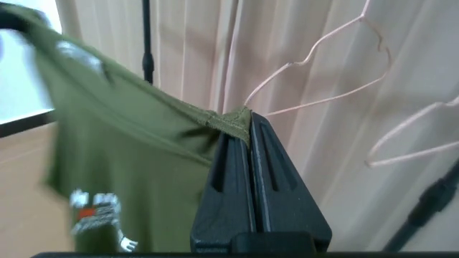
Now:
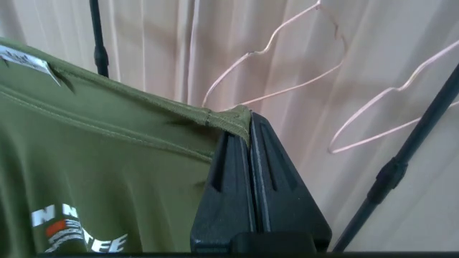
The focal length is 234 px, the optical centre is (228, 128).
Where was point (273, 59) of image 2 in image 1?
[311, 69]
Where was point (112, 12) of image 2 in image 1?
[159, 22]
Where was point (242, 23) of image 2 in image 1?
[282, 33]
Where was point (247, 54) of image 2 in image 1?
[287, 64]
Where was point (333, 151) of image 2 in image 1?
[370, 163]
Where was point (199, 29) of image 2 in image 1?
[238, 39]
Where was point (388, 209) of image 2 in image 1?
[433, 235]
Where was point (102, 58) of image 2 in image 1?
[148, 64]
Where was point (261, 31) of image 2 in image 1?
[300, 42]
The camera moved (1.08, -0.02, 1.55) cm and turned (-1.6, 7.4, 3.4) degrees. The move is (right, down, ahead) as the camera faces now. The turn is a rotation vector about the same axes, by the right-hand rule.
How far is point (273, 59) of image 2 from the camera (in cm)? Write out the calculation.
Match in image 1: (311, 69)
Lens distortion: small
Without the rotation = (311, 69) rotated by (1.6, -7.4, -3.4) degrees = (275, 60)
Shift in x = 275 - 273 = 2 px, too small to triangulate
Depth ≈ 69.7 cm
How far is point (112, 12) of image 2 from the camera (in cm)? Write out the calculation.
Match in image 1: (159, 22)
Lens distortion: small
Without the rotation = (159, 22) rotated by (1.6, -7.4, -3.4) degrees = (117, 14)
Shift in x = 117 - 112 = 5 px, too small to triangulate
Depth ≈ 80.0 cm
